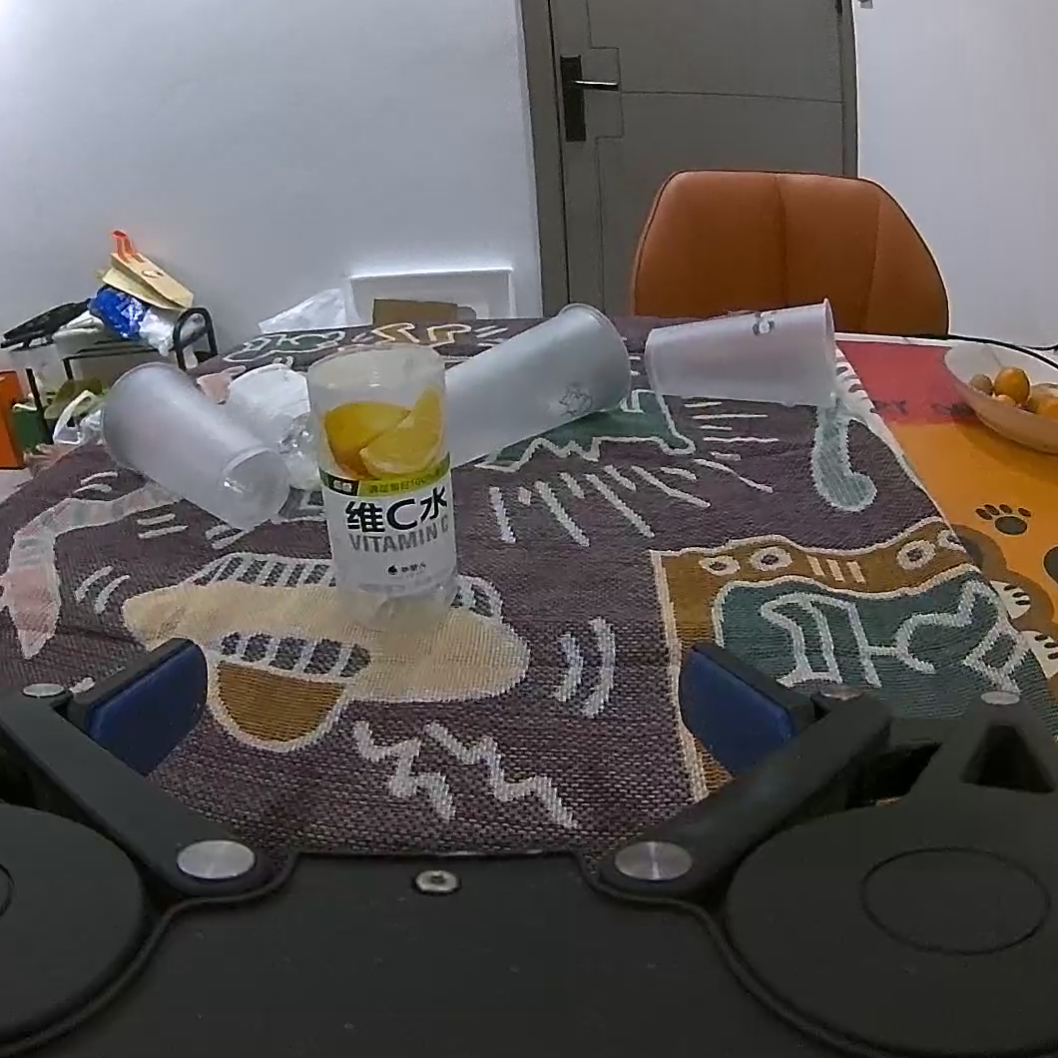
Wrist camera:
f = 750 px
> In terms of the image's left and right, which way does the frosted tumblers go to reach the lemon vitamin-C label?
right
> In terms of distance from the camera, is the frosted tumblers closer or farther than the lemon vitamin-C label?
farther
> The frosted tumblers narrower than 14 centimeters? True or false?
true
